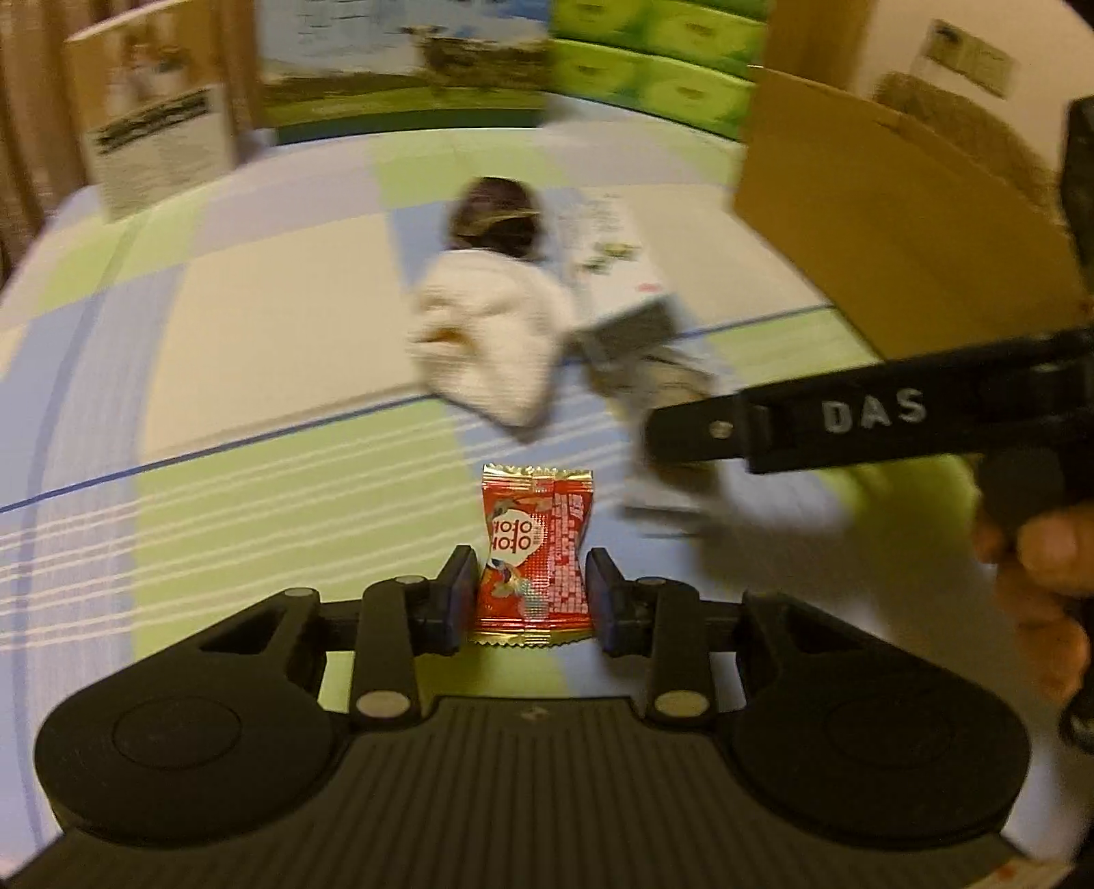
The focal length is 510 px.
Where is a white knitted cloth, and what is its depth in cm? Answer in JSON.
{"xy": [496, 322], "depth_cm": 19.0}
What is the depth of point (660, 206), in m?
0.355
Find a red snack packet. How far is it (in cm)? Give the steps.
Location: (537, 511)
Endpoints: (530, 645), (541, 468)
Apparent size = √((541 - 530)² + (645 - 468)²) = 177 px
True size ≈ 5.6 cm
Depth = focal length · true size / apparent size = 510 · 5.6 / 177 = 16.1 cm
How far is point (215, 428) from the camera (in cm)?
19.4
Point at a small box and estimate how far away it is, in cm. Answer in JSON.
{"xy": [723, 41], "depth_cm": 40.8}
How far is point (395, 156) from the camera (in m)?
0.374
